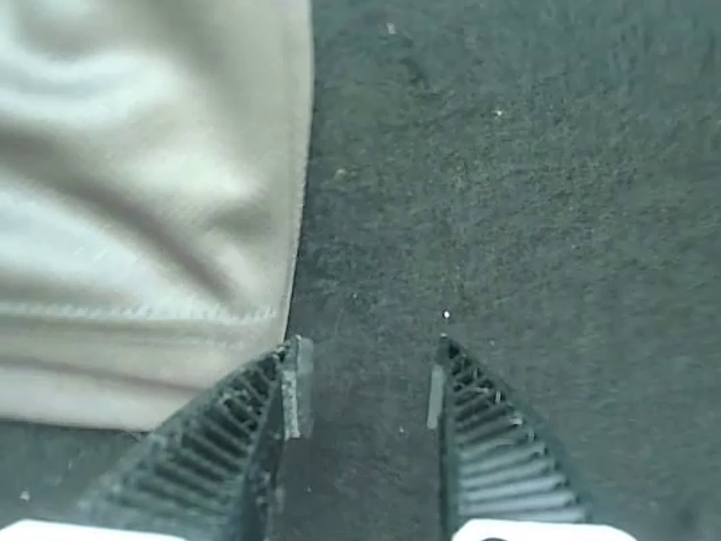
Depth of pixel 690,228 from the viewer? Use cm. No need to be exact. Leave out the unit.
16

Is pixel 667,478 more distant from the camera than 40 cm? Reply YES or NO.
NO

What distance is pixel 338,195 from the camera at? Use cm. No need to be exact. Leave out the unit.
14

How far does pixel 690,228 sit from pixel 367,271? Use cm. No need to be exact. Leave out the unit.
8

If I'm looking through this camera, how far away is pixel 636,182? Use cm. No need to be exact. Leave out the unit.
15

